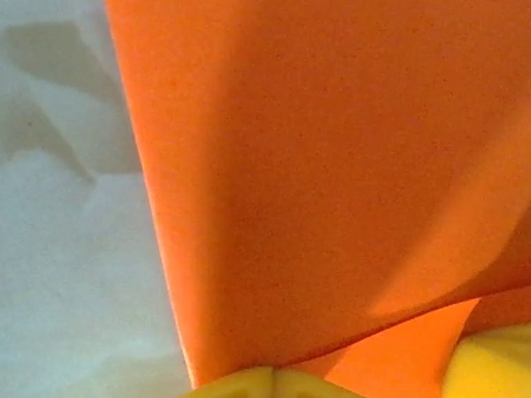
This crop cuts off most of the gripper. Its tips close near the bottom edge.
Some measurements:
Q: What's the left-right and up-down distance between where the gripper is pointing and the orange sheet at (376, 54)? A rough figure will do. Use a full sentence.
A: To face the orange sheet head-on, the hand should translate 0.02 metres right and 0.06 metres up.
